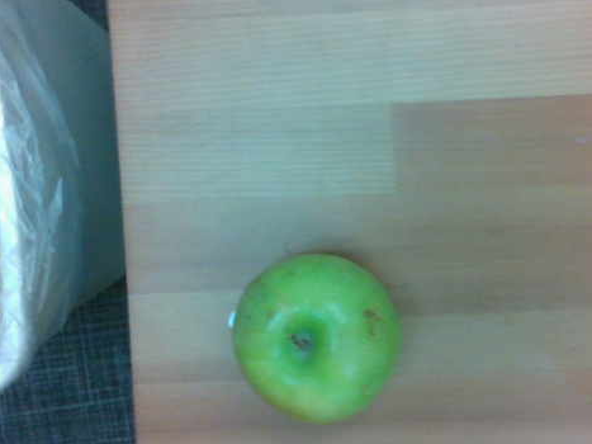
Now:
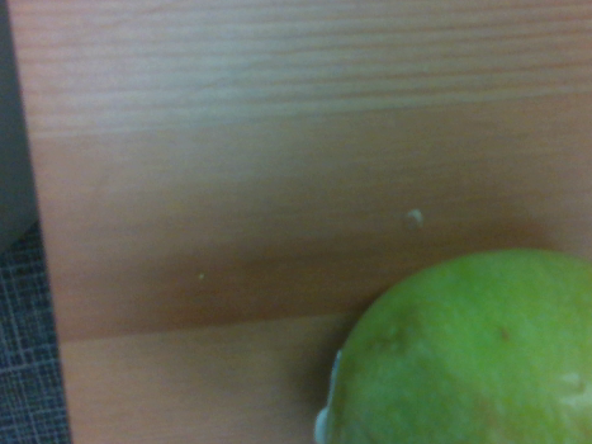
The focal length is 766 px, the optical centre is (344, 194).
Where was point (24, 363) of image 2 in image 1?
[91, 401]
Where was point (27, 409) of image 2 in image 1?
[89, 438]
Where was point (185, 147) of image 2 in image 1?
[187, 210]
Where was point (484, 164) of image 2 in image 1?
[320, 223]
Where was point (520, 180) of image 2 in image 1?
[336, 231]
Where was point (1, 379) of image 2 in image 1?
[73, 413]
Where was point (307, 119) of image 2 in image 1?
[241, 200]
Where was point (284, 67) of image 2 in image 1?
[232, 177]
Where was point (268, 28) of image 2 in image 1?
[226, 160]
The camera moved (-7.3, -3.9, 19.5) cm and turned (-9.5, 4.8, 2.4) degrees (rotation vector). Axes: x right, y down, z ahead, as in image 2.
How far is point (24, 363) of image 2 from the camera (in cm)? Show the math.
In image 1: (91, 401)
Lens distortion: small
With the camera's turn undone = (91, 401) rotated by (9.5, -4.8, -2.4) degrees = (33, 285)
Disparity in y = 285 - 363 = -78 px
Pixels from centre = 285 - 194 = 91 px
Depth = (focal length * move down - pixels from centre * move ahead) / disparity = (766 * (-3.9) - 91 * 19.5) / (-78) = (-2987.4 - 1774.5) / (-78) = -4761.9 / (-78) = 61.0 cm
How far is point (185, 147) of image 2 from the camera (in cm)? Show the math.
In image 1: (187, 210)
Lens distortion: small
With the camera's turn undone = (187, 210) rotated by (9.5, -4.8, -2.4) degrees = (115, 89)
Disparity in x = 115 - 185 = -70 px
Pixels from centre = 115 - 344 = -229 px
Depth = (focal length * move right - pixels from centre * move ahead) / disparity = (766 * (-7.3) - (-229) * 19.5) / (-70) = (-5591.8 - (-4465.5)) / (-70) = -1126.3 / (-70) = 16.1 cm
